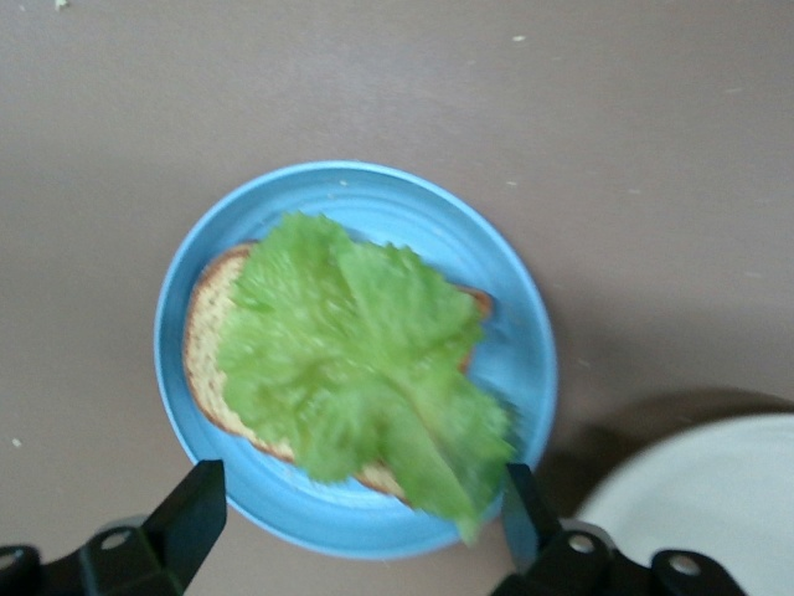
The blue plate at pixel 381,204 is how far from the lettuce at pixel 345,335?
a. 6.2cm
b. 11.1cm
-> a
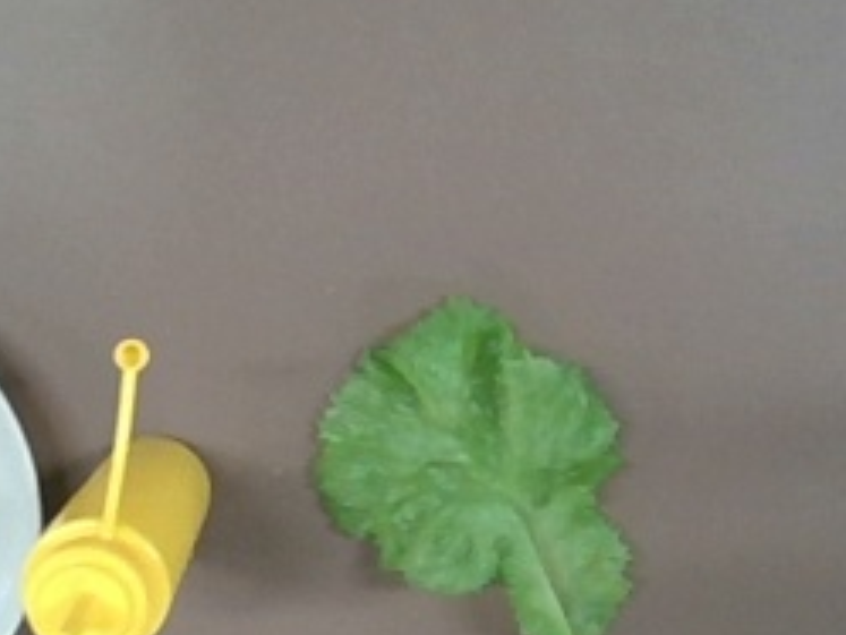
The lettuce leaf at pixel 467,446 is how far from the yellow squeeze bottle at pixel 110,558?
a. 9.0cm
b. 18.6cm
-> b
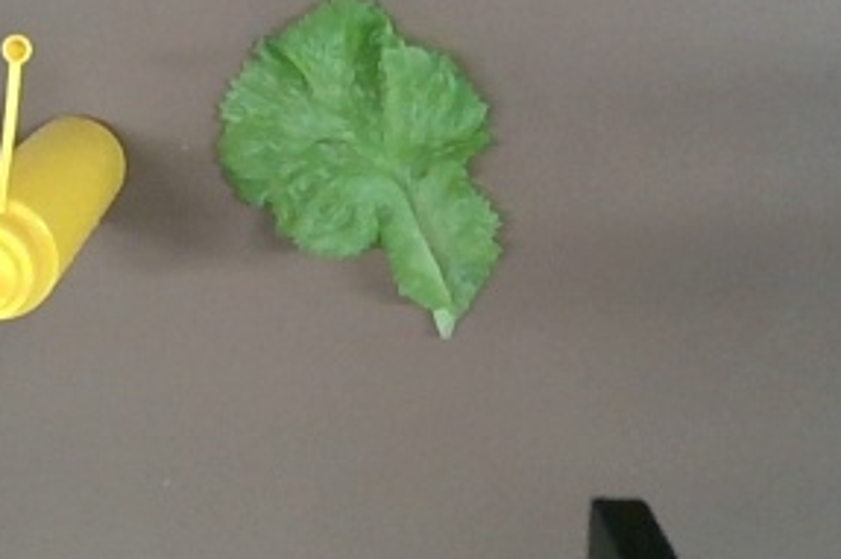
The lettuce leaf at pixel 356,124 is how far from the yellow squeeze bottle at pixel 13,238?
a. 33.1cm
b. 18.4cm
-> b
